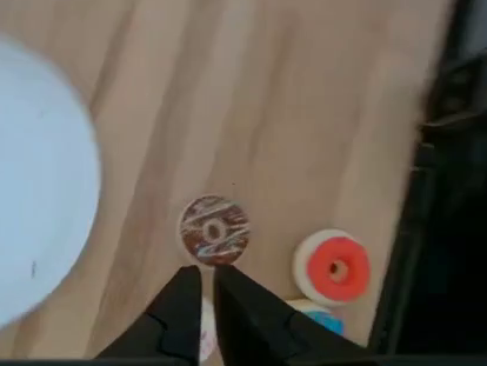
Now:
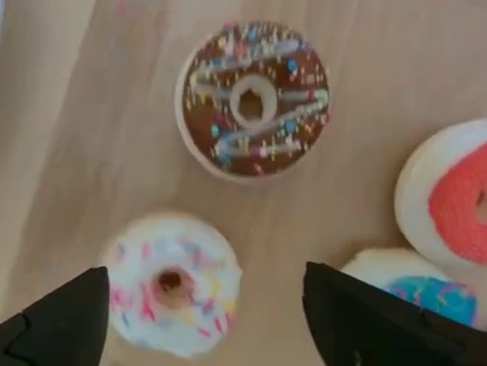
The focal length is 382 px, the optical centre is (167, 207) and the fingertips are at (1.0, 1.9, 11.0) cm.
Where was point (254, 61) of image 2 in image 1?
[211, 213]
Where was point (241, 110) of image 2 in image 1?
[209, 234]
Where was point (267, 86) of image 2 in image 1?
[219, 223]
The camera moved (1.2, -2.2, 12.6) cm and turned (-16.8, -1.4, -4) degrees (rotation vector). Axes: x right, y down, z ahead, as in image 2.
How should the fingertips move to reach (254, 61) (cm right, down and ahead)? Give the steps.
Match in image 1: (211, 213)
Lens distortion: small
Corrected for the turn = (211, 213) rotated by (16.8, 1.4, 4) degrees = (226, 102)
Disparity in y = 102 - 61 = 41 px
Pixels from centre = 102 - 207 = -105 px
Depth = (focal length · move down - pixels from centre · move ahead) / disparity = (382 · (-2.2) - (-105) · 12.6) / 41 = (-840.4 - (-1323)) / 41 = 482.6 / 41 = 11.8 cm
Right of the camera = (x - centre x) · depth / focal length = (254 - 167) · 11.8 / 382 = 2.7 cm
Down from the camera = (y - centre y) · depth / focal length = (61 - 207) · 11.8 / 382 = -4.5 cm
From the fingertips = (right, down, depth) - fingertips = (2.7, -4.5, 11.8) - (1.0, 1.9, 11.0) = (1.7, -6.4, 0.8) cm
Is that point where the fingertips would close? no
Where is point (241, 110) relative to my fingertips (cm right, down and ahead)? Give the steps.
Match in image 1: (209, 234)
Lens distortion: small
Corrected for the turn = (209, 234) rotated by (16.8, 1.4, 4) degrees = (222, 124)
Disparity in x = 222 - 241 = -19 px
Pixels from centre = 222 - 167 = 55 px
Depth = (focal length · move right - pixels from centre · move ahead) / disparity = (382 · 1.2 - 55 · 12.6) / (-19) = (458.4 - 693) / (-19) = -234.6 / (-19) = 12.3 cm
Right of the camera = (x - centre x) · depth / focal length = (241 - 167) · 12.3 / 382 = 2.4 cm
Down from the camera = (y - centre y) · depth / focal length = (110 - 207) · 12.3 / 382 = -3.1 cm
From the fingertips = (right, down, depth) - fingertips = (2.4, -3.1, 12.3) - (1.0, 1.9, 11.0) = (1.4, -5.0, 1.3) cm
Is that point where the fingertips would close? no
